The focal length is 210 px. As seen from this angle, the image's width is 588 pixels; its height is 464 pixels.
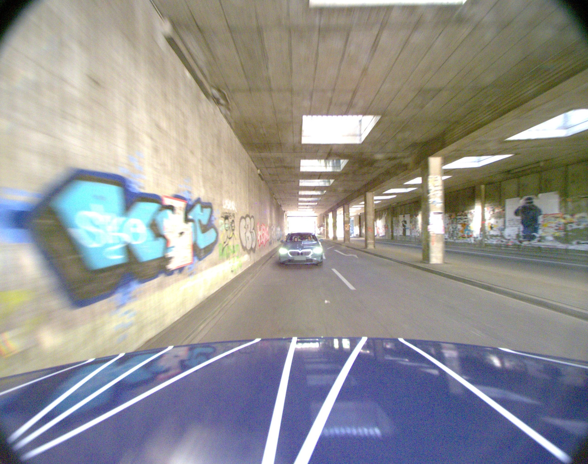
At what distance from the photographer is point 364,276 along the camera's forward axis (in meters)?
7.31

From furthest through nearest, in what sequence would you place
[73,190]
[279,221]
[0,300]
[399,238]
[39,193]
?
[399,238], [279,221], [73,190], [39,193], [0,300]

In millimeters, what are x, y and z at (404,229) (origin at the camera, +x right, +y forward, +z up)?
(13699, 25877, 654)

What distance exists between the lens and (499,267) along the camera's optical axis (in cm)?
813

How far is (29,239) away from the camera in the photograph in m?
1.62

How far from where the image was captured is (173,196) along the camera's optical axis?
3548 millimetres

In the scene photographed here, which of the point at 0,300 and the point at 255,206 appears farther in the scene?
the point at 255,206

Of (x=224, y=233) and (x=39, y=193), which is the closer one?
(x=39, y=193)

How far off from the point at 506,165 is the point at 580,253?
5.28m

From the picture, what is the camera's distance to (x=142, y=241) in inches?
111

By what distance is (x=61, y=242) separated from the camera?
6.10ft

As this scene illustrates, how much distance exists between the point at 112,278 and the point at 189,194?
2.18 m

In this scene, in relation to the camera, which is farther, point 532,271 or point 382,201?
point 382,201

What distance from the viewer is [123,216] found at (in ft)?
8.24

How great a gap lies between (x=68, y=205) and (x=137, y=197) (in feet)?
2.83

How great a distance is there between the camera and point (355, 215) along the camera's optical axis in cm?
4681

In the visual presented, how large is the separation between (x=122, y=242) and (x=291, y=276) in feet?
19.0

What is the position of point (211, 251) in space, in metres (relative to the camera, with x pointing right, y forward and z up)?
(-2.03, 5.01, -0.42)

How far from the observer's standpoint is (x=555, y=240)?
10.7m

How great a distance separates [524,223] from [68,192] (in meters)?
18.8

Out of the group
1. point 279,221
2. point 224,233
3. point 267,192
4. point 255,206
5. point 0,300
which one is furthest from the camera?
point 279,221

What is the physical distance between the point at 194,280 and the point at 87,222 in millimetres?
2337

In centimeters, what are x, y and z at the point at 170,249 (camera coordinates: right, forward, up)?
(-208, 344, -25)
